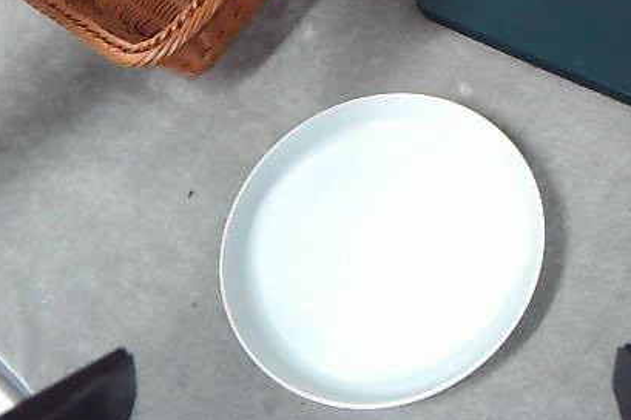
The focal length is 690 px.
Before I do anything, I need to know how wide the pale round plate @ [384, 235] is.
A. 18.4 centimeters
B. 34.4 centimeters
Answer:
A
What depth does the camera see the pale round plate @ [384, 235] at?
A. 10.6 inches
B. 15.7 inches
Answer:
B
